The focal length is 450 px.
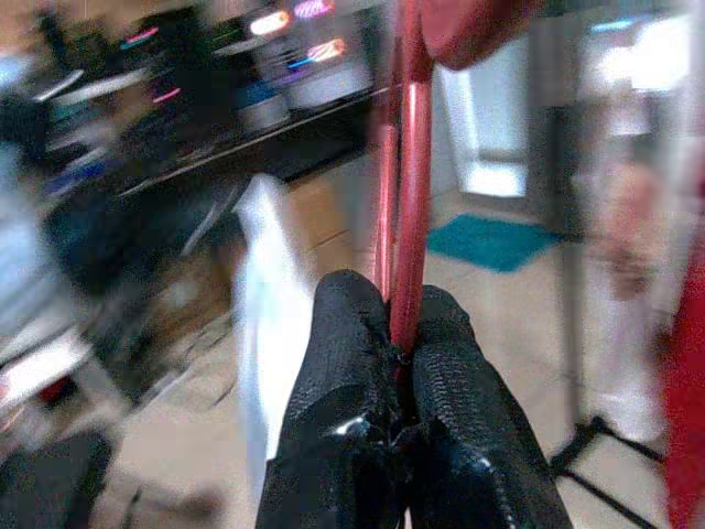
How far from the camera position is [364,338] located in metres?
0.07

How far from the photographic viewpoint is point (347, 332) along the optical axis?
2.68 inches

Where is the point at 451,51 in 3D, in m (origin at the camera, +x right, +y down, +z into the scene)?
(0.014, -0.028, 0.060)

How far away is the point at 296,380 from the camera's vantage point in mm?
66

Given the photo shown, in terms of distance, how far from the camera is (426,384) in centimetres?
6.3

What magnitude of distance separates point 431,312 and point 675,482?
0.94 metres

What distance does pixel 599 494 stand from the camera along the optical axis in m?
0.82

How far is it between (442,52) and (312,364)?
0.157 ft

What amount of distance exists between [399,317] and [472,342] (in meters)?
0.01

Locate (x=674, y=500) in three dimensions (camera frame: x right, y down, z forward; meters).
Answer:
(0.555, 0.416, 0.753)

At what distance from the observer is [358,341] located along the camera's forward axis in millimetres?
66

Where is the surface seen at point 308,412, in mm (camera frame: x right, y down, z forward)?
(-6, 21, 61)

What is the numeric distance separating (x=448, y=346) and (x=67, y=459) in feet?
3.52

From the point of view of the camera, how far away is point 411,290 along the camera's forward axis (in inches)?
2.78

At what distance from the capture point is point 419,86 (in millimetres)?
68

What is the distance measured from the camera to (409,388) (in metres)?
0.07
